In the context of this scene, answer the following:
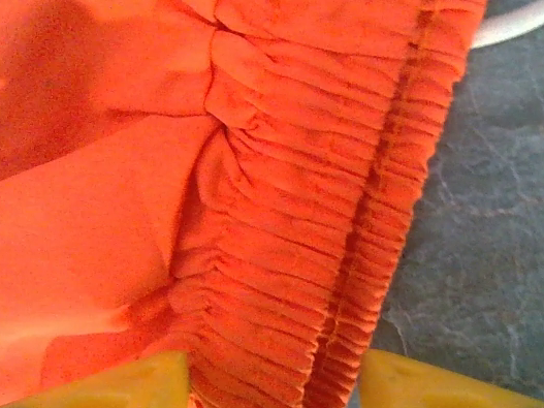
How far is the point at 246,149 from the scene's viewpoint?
9.2 cm

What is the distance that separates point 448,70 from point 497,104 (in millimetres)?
14

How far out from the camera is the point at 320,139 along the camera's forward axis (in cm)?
8.6

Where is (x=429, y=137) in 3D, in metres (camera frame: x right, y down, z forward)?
(0.033, -0.014, 0.084)

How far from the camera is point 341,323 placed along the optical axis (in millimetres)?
91

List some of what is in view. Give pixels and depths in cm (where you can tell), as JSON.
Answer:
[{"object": "grey table", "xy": [517, 231], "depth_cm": 8.7}, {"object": "gathered waistband", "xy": [332, 242], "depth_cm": 8.7}, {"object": "white cord", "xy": [528, 21]}]

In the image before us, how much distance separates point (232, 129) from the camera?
0.093 meters

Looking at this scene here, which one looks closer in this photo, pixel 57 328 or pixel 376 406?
pixel 376 406

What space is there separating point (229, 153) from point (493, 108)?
0.192 ft

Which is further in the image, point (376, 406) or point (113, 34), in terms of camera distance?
point (113, 34)

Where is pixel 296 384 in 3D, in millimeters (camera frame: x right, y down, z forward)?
(5, 40, 88)

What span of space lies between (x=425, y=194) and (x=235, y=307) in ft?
0.168

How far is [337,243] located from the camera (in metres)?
0.087

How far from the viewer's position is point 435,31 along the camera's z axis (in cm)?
8.2

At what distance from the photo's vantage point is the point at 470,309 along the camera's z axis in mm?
92

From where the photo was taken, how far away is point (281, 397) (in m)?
0.088

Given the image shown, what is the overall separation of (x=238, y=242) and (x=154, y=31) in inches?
2.18
